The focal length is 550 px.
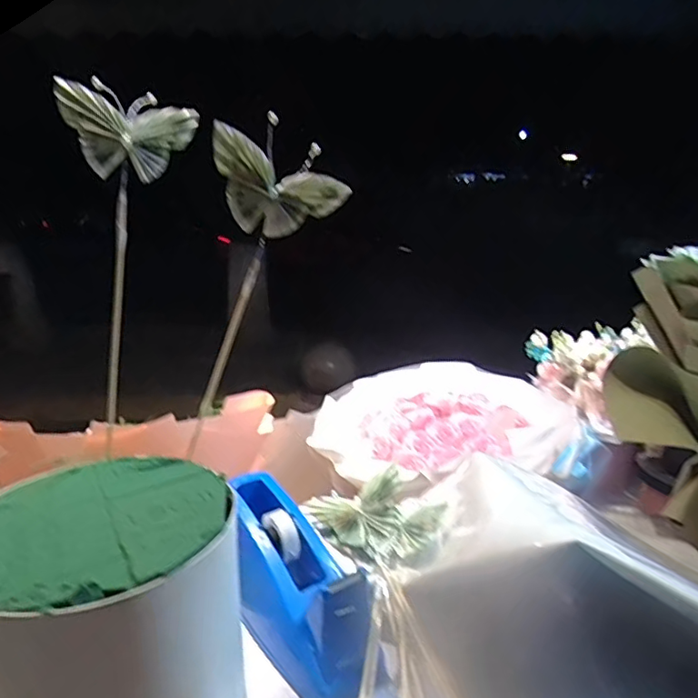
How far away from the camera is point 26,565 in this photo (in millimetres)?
308

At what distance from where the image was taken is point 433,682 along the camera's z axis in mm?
434

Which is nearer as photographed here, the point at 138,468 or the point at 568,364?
the point at 138,468

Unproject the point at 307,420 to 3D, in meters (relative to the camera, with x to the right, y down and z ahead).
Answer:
(-0.091, 0.157, 1.211)

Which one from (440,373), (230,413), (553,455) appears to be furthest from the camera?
(440,373)

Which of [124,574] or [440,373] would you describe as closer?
[124,574]

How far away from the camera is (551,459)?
33.26 inches

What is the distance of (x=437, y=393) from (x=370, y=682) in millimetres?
729

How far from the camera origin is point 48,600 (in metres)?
0.280

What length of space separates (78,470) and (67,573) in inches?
4.88

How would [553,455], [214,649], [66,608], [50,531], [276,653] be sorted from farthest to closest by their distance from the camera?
[553,455] → [276,653] → [214,649] → [50,531] → [66,608]

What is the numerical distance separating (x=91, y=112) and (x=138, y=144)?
0.040 meters

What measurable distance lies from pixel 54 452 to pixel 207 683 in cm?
58.3

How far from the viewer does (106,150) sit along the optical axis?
1.387 feet

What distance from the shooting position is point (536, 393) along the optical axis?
118.3cm

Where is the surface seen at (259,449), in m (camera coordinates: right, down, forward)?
(-0.198, 0.222, 1.217)

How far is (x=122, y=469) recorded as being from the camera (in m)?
0.409

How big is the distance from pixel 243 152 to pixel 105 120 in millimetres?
110

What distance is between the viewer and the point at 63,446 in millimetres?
843

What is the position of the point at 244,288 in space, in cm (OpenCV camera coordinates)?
(-8.1, -4.7, 42.5)

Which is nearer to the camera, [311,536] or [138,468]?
[138,468]

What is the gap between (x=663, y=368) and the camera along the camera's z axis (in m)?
0.658

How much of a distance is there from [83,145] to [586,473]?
1.282 meters
